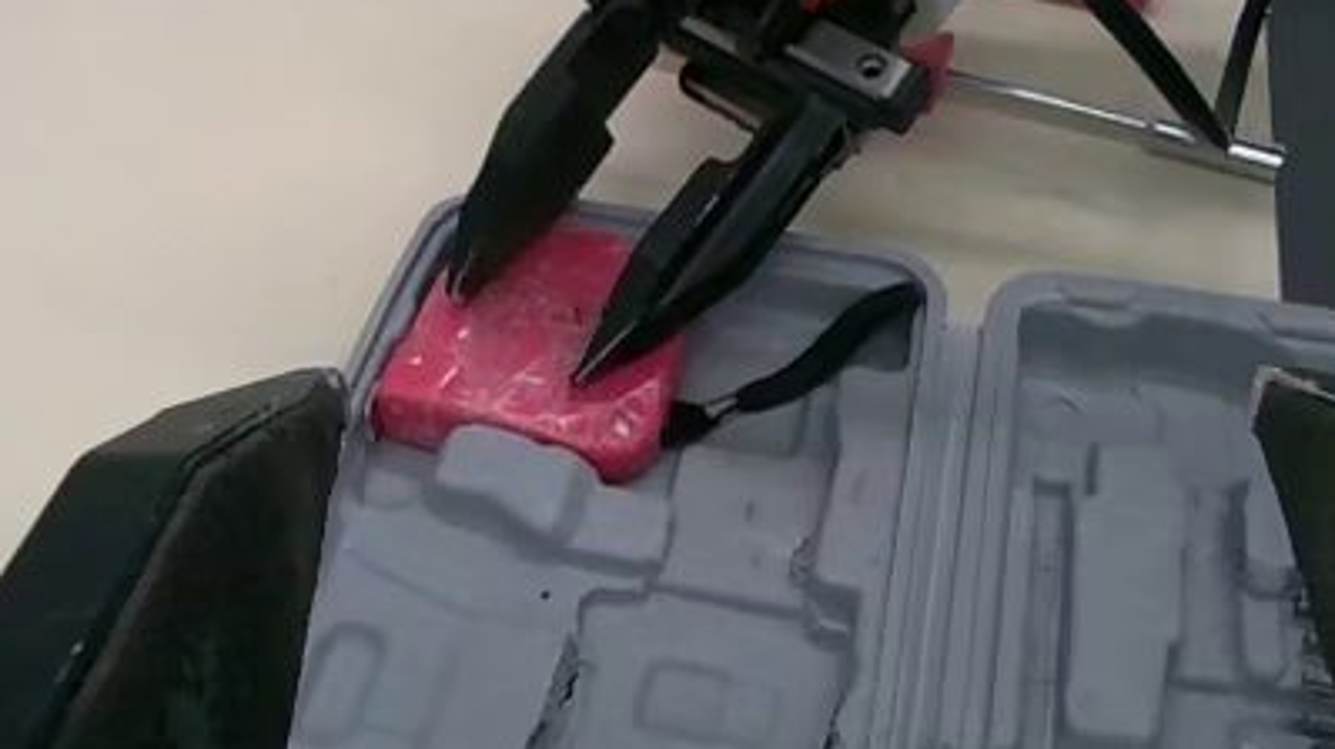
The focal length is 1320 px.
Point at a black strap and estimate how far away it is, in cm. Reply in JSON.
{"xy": [874, 312], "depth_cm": 28.2}
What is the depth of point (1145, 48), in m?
0.284
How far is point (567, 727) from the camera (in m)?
0.234
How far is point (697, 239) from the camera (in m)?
0.268
